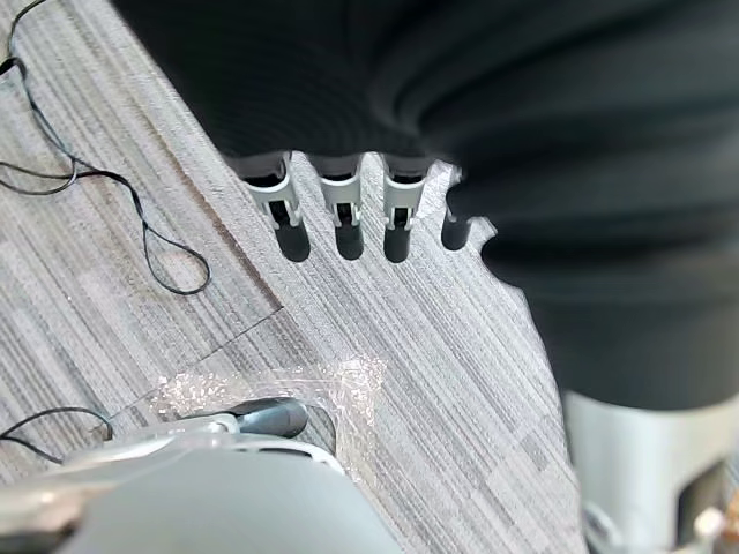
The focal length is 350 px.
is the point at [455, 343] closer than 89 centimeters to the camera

yes

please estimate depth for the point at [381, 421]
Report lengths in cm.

56.4 centimeters

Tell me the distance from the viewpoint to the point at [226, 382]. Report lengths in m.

0.534 meters

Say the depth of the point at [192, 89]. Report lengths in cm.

7.5 centimeters

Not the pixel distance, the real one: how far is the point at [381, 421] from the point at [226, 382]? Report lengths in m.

0.249 meters

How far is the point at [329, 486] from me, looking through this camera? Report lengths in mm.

205 millimeters

